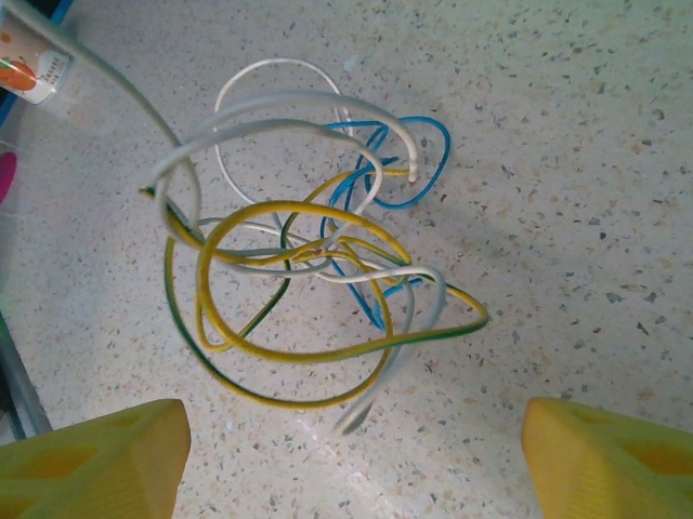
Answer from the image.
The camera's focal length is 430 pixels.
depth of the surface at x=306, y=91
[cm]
That's 23.1 cm.
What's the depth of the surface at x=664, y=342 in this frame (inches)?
Looks like 4.9 in.
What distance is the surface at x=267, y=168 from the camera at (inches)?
Somewhere near 9.2 in.
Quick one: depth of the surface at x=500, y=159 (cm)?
I'd estimate 16.6 cm.
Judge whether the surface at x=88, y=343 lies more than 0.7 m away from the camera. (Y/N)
N
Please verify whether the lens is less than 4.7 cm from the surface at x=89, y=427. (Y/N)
N
